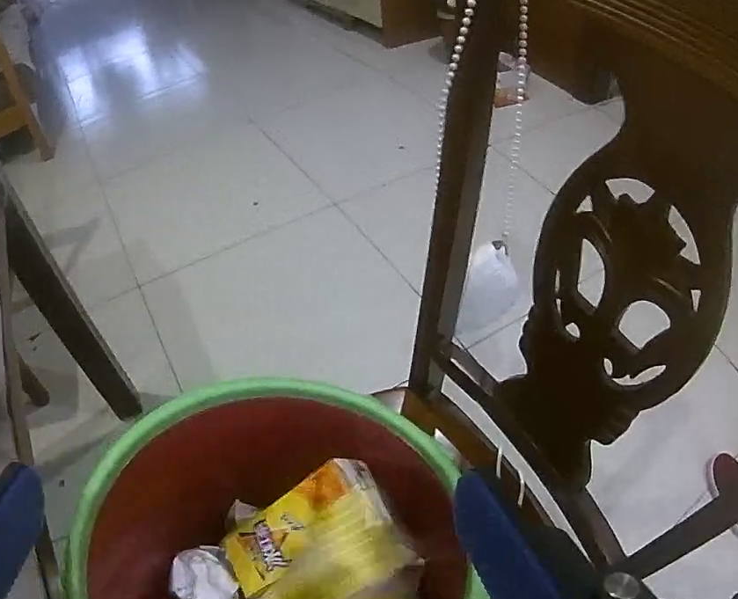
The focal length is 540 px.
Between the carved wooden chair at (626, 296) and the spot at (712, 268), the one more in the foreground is the spot at (712, 268).
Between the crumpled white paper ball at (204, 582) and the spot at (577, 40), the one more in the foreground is the crumpled white paper ball at (204, 582).
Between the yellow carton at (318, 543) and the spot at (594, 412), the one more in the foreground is the yellow carton at (318, 543).
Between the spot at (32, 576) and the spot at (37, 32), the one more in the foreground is the spot at (32, 576).
